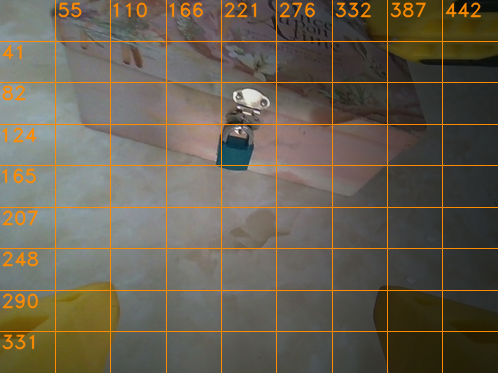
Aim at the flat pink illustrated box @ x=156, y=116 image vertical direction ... up
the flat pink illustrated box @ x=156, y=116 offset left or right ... 64 millimetres to the left
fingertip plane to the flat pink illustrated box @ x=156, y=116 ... 147 millimetres
